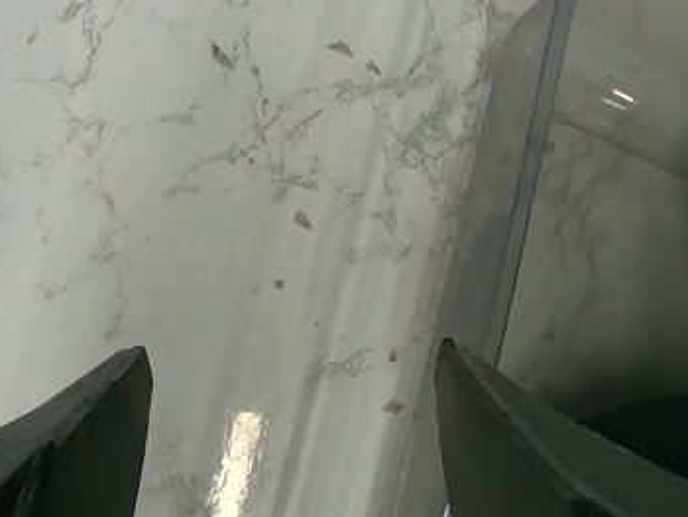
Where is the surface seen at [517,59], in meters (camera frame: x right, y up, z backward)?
(0.095, 0.109, -0.430)

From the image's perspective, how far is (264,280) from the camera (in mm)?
368

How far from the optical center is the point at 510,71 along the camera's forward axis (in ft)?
1.421

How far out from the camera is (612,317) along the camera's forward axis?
45.2cm

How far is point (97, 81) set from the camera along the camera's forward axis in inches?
13.51

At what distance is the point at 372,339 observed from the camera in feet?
1.275

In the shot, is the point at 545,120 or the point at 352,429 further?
the point at 352,429

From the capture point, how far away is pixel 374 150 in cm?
39.8

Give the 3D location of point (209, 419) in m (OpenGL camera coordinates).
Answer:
(-0.062, -0.074, -0.351)

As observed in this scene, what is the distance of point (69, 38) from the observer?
34.0 cm

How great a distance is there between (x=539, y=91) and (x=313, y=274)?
13.4 centimetres

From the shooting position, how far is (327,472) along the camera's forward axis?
37.3 centimetres

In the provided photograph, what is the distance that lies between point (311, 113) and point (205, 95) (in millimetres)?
54

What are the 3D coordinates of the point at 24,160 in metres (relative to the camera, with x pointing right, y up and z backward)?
(-0.139, 0.043, -0.327)

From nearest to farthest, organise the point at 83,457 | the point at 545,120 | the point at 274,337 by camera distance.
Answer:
the point at 83,457 < the point at 545,120 < the point at 274,337

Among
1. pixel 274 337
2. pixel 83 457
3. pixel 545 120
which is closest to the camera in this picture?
pixel 83 457

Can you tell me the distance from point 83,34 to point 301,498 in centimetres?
23.9

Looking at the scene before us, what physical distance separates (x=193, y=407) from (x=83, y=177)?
115mm

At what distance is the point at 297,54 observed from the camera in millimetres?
385

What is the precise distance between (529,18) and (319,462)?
268mm

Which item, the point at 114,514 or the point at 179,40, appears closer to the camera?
the point at 114,514

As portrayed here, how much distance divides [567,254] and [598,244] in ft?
0.078

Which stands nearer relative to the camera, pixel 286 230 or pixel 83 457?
pixel 83 457
